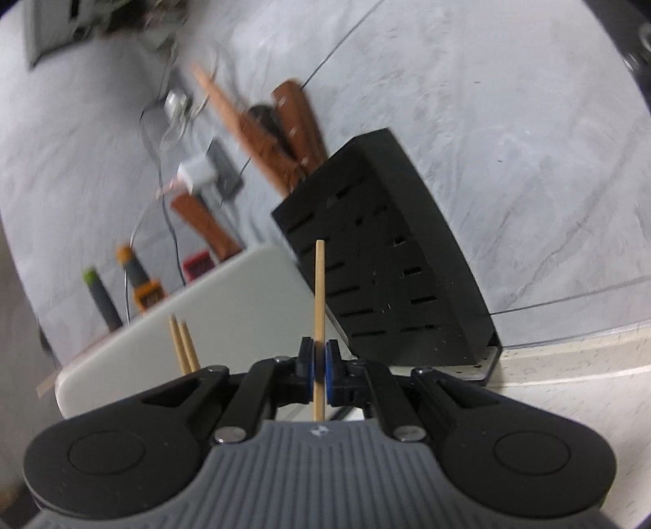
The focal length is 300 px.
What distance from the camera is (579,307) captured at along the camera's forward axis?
0.197m

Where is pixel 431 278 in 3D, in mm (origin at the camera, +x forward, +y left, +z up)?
(238, -90, -3)

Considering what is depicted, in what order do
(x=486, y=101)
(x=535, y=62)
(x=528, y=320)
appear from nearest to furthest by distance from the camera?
1. (x=535, y=62)
2. (x=486, y=101)
3. (x=528, y=320)

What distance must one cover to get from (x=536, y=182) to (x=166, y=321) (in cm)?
38.8

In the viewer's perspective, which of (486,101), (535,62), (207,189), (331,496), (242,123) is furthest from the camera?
(207,189)

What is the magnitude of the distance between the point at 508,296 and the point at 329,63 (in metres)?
0.282

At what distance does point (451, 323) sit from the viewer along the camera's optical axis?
246 mm

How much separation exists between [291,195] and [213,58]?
0.865 ft

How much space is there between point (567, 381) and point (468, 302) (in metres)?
0.143

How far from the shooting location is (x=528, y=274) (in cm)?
22.4

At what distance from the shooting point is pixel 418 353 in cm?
29.5

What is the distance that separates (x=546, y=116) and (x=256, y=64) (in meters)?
0.316

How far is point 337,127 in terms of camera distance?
0.285 meters

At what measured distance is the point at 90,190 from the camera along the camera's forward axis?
0.408 m

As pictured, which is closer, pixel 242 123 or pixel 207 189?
pixel 242 123

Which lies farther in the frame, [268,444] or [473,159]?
[473,159]

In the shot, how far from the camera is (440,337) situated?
0.860ft

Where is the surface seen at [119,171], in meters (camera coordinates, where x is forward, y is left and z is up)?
(0.443, 0.368, 0.188)

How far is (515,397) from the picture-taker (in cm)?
25.4

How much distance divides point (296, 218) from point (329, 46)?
7.28 inches

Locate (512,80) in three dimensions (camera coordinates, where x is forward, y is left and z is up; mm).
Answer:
(154, -138, 140)

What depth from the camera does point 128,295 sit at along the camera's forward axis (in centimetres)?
37.9

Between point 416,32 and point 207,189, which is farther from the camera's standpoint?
point 207,189
